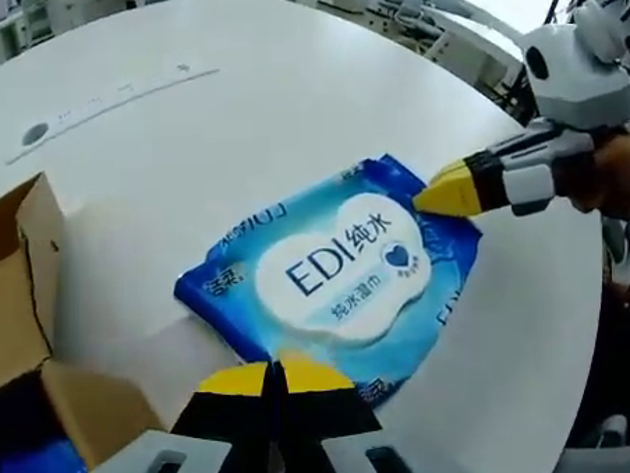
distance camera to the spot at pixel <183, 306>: 15.9 centimeters
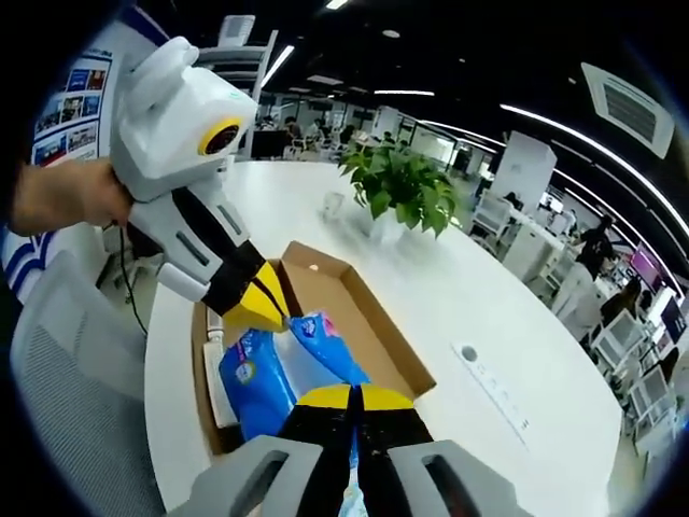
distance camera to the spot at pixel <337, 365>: 13.4 centimeters
